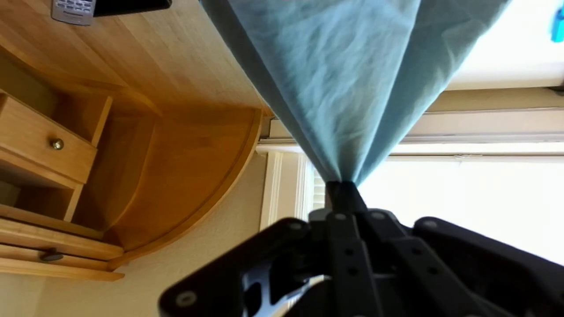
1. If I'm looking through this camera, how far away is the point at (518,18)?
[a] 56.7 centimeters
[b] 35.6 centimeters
a
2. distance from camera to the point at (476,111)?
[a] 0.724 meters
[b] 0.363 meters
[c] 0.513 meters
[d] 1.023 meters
a
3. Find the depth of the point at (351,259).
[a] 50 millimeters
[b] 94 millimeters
b
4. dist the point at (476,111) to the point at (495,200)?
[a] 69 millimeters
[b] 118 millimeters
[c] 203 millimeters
c
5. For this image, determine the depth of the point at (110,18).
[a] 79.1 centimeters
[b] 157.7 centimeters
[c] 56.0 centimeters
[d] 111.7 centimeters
c
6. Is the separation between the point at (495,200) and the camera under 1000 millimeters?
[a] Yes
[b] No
a
